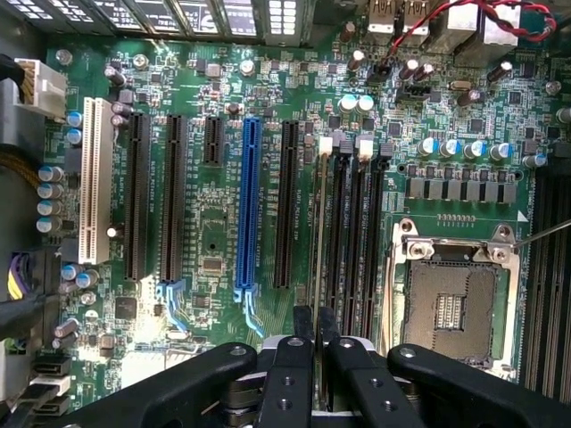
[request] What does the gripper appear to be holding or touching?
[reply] The gripper appears to have a thin, flat strip seen edge-on between its fingers.
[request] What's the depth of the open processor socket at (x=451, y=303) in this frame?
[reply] 198 millimeters
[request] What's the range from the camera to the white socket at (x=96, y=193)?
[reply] 179 millimeters
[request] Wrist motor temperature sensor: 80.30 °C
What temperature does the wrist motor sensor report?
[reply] The wrist motor sensor reports 80.30 °C.
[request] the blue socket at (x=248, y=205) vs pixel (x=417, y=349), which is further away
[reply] The blue socket at (x=248, y=205)
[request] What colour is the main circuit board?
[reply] The main circuit board is green.
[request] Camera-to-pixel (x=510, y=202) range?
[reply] 190 millimeters
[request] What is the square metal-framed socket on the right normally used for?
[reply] Holding a computer's processor.
